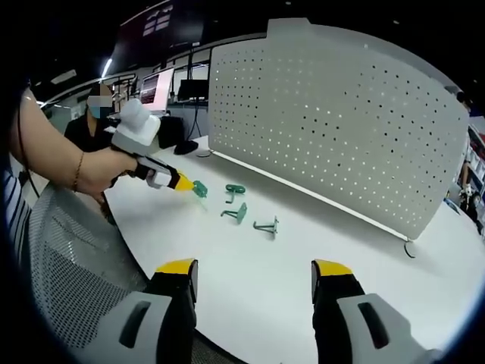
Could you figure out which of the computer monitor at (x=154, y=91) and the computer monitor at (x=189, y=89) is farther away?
the computer monitor at (x=189, y=89)

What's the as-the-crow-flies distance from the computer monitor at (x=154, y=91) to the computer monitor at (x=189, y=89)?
around 231.9 centimeters

